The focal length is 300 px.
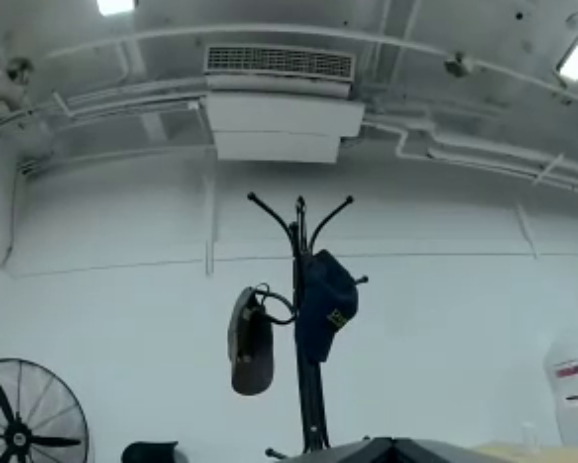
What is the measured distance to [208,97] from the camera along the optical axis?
1.827 m

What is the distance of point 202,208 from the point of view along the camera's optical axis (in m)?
2.208

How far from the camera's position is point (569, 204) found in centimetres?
234.6

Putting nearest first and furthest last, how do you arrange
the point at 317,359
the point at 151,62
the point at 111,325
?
the point at 317,359, the point at 111,325, the point at 151,62

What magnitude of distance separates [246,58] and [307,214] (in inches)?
41.89

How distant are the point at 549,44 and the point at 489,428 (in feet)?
10.259

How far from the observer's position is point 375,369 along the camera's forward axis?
1561 mm

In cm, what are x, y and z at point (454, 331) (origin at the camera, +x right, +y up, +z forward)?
(106.0, -63.8, 165.9)

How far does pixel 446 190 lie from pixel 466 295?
0.987 meters

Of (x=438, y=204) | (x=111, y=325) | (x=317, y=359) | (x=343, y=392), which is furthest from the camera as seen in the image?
(x=438, y=204)

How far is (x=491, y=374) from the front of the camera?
146.9 cm

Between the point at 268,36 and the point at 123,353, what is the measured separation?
218.2cm

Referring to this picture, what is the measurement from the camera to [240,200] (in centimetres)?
225.0

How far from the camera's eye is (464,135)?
1865 millimetres

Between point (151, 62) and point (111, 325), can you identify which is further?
point (151, 62)

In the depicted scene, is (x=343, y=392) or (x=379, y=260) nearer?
(x=343, y=392)

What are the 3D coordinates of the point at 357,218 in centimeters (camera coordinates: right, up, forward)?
(48.8, 10.3, 217.0)

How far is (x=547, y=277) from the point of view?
185.9 centimetres

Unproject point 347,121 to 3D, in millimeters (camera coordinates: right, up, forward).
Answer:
(350, 725, 1939)

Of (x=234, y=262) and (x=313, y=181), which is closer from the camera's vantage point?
(x=234, y=262)

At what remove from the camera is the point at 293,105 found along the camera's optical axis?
1864mm

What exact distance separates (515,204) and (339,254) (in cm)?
182.6

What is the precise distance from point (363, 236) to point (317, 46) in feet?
4.547
